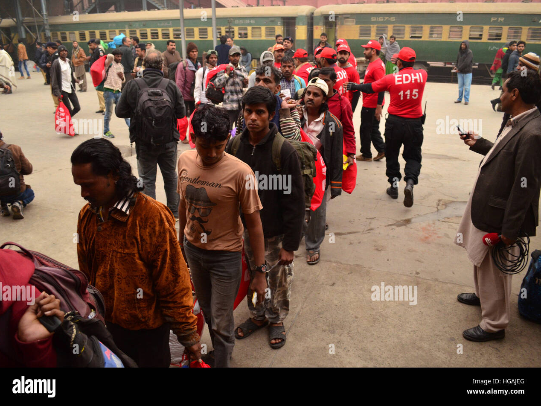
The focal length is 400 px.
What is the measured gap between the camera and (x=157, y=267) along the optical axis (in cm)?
203

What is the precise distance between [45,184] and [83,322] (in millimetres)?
6026

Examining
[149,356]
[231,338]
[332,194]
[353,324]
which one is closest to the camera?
[149,356]

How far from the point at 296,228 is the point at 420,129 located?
382 cm

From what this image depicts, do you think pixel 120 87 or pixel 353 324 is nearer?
pixel 353 324

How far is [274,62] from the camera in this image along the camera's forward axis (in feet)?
23.0

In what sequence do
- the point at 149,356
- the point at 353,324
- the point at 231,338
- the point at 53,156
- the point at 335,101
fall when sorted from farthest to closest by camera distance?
the point at 53,156 → the point at 335,101 → the point at 353,324 → the point at 231,338 → the point at 149,356

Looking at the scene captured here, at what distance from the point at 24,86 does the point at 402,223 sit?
19.2 m

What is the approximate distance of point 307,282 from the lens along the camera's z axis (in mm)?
4287

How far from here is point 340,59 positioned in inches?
282

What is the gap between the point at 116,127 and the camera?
10.5 meters

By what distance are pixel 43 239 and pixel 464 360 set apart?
479 cm

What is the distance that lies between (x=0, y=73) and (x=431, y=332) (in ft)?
60.5

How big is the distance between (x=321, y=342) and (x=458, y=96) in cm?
1297

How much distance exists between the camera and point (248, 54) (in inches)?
738

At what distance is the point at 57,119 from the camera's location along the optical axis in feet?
30.1

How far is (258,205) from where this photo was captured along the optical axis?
8.42ft

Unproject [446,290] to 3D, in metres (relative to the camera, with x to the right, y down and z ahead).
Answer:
(1.78, 0.89, 4.08)

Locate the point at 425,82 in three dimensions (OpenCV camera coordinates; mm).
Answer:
(2271, -1773, 5934)

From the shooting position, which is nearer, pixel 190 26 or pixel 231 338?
pixel 231 338

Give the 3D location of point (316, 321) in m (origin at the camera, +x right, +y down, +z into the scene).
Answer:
(0.42, 1.08, 3.66)

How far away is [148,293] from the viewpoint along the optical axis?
2.08 meters
